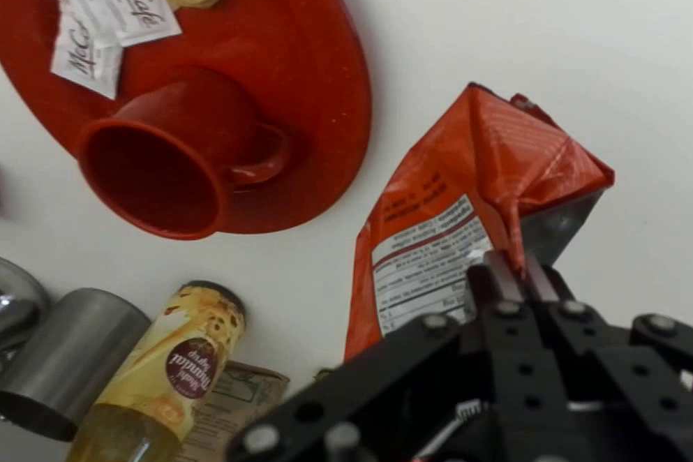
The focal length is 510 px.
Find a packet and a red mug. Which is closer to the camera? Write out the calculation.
Packet: pixel (85, 54), depth ~ 34.5 cm
Red mug: pixel (184, 146), depth ~ 28.2 cm
Comparison: 28.2 < 34.5
Closer to the camera: red mug
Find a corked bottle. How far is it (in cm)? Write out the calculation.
Pixel: (141, 418)
Edge pixels: (118, 371), (194, 416)
Apparent size = sqrt((194 - 118)**2 + (416 - 371)**2) = 88 px
Real size ~ 7.3 cm
Depth = focal length * real size / apparent size = 510 * 7.3 / 88 = 42.3 cm
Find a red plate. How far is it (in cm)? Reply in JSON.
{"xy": [274, 36], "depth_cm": 31.7}
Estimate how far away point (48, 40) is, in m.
0.345
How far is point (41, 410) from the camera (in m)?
0.498
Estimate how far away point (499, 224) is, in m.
0.160
